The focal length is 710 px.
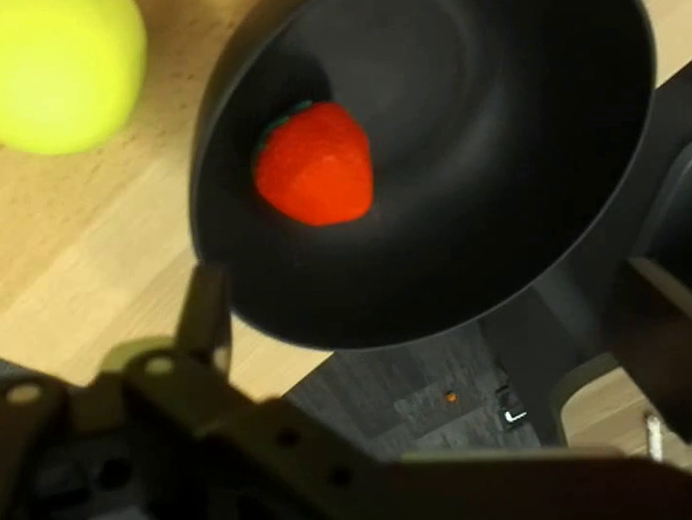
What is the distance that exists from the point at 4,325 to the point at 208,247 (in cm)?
12.3

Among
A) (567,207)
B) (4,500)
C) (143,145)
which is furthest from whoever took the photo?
(567,207)

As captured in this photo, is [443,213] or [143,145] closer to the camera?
[143,145]

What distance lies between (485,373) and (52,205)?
6.682 ft

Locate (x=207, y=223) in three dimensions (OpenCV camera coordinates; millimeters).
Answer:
(-49, -13, 248)

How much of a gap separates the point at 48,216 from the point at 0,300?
0.161 feet

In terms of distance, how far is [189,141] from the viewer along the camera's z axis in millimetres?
280

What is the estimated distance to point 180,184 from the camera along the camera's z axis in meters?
0.291

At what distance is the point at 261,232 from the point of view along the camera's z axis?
29.3 centimetres

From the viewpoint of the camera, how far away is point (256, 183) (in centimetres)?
29.5

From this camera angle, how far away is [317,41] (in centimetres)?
26.9

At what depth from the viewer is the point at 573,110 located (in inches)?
11.50

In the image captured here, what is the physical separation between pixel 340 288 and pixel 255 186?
5.9 centimetres

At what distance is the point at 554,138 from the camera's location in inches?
11.90

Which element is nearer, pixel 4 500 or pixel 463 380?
pixel 4 500

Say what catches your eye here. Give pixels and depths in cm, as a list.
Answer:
- red strawberry [320, 165]: 25.4 cm
- black bowl [467, 188]: 32.6 cm

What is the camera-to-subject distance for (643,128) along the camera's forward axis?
277 millimetres

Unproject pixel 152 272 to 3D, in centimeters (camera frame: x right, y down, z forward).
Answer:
(-8.8, 0.5, 31.7)
